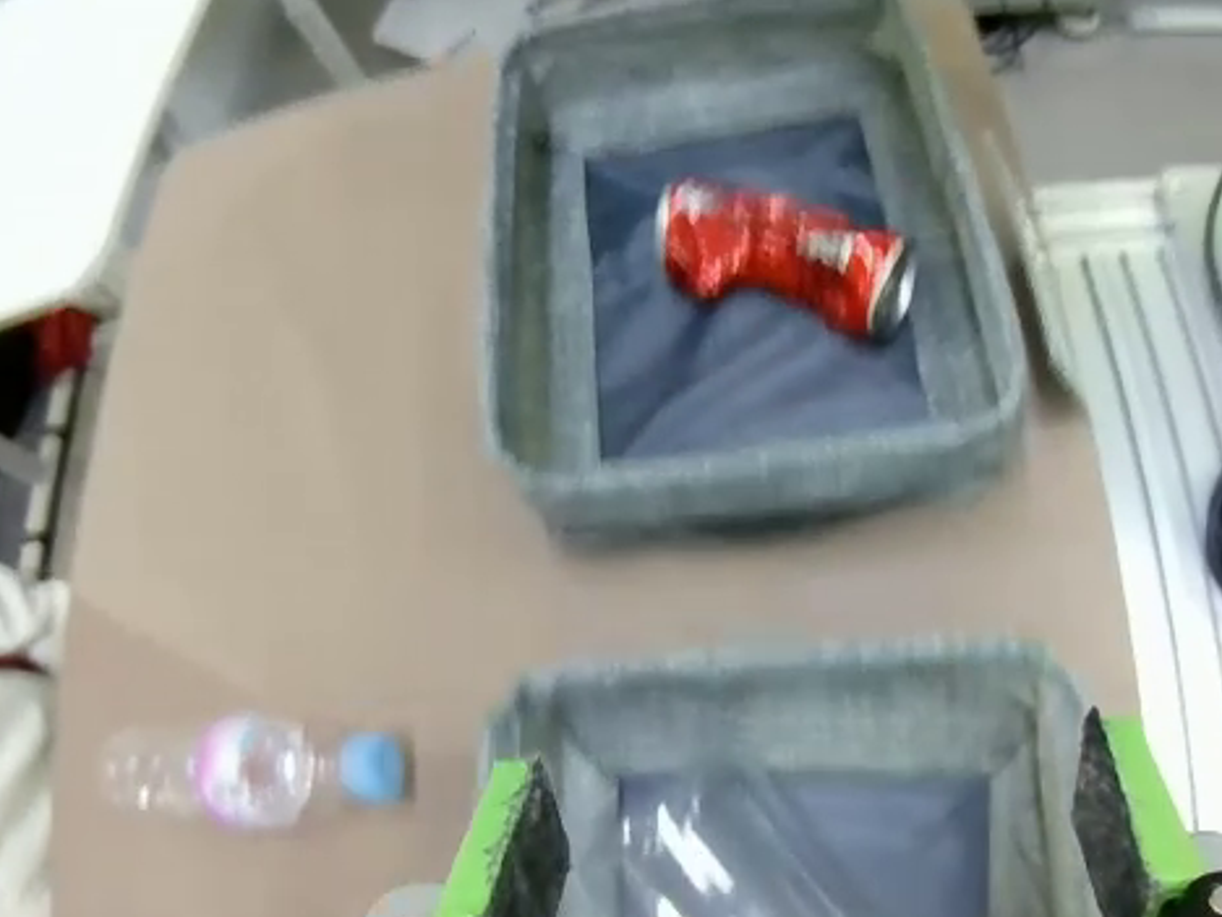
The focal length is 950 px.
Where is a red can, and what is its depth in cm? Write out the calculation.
Pixel: (724, 236)
Edges: (659, 227), (912, 289)
Size in pixels = sqrt((912 - 659)^2 + (289 - 227)^2) = 260 px
Real size ≈ 12.7 cm
Distance = focal length * real size / size in pixels = 950 * 12.7 / 260 = 46.4 cm
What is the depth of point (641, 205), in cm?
50.5
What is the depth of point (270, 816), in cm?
42.4
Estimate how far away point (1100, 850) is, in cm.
11.4
